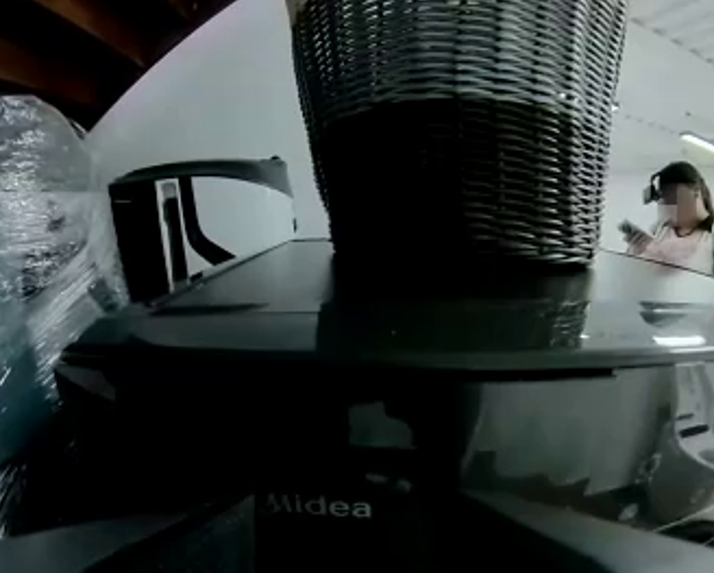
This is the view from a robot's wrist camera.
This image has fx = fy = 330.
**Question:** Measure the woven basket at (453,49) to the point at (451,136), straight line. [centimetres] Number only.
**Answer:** 7.5

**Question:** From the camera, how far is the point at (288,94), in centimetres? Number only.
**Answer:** 137.1

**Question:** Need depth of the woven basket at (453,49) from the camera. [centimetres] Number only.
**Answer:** 24.5

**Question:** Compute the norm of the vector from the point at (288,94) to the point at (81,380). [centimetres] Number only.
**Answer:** 156.8

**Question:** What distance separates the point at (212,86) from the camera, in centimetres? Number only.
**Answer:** 132.4

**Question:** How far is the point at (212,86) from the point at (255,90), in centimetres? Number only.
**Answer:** 20.2

